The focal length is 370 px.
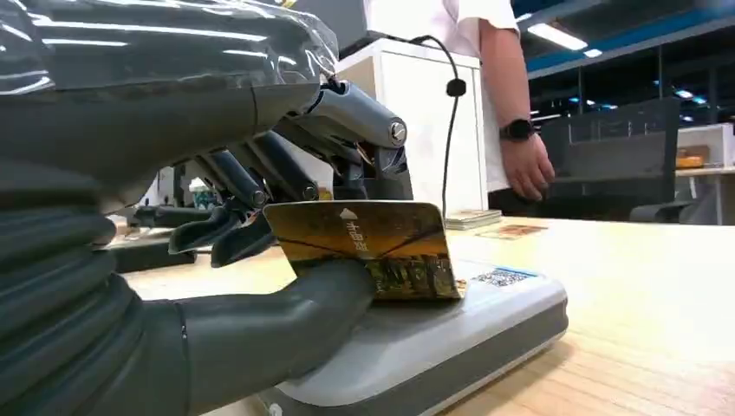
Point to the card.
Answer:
(368,248)

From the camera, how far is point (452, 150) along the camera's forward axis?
0.555 meters
